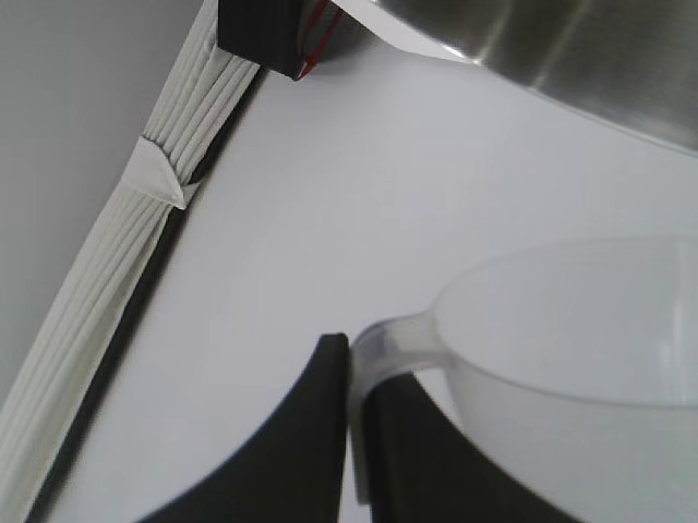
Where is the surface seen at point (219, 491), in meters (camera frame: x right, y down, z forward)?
(-0.016, 0.029, 0.066)

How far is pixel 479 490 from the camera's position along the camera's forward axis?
67mm

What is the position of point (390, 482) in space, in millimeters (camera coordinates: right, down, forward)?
(4, 29, 70)

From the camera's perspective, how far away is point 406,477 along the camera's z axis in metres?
0.070

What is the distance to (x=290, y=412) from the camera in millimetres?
88

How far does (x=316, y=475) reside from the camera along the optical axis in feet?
0.233

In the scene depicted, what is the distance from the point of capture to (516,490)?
2.70 inches

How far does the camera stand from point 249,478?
69mm

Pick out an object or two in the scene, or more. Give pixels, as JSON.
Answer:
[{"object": "rice scoop", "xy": [589, 371]}, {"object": "white ribbed strip", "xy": [131, 251]}, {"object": "dark block", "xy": [262, 33]}]

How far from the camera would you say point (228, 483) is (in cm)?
6.8

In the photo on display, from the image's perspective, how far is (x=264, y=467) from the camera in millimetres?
72
